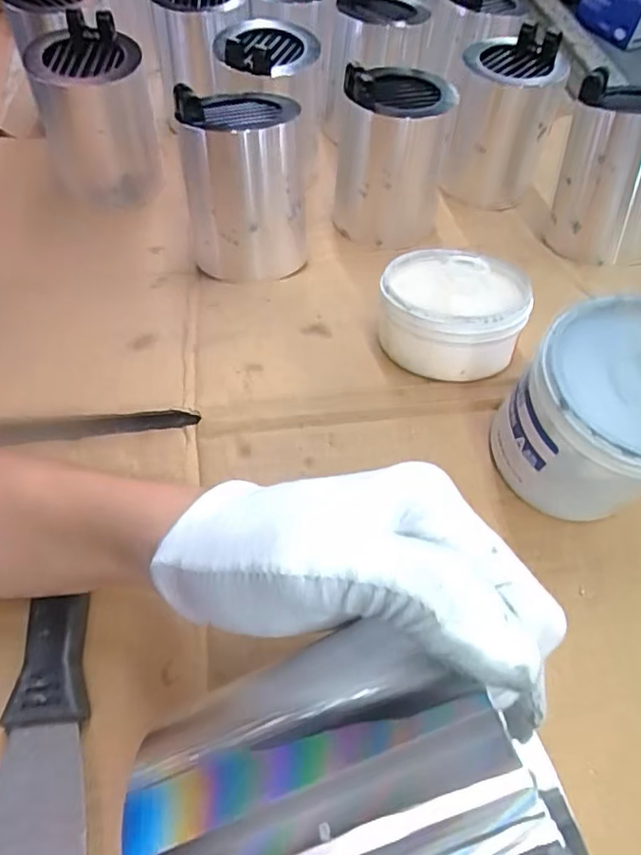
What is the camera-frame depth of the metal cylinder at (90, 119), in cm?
47.9
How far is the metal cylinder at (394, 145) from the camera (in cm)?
45.9
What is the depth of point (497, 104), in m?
0.471
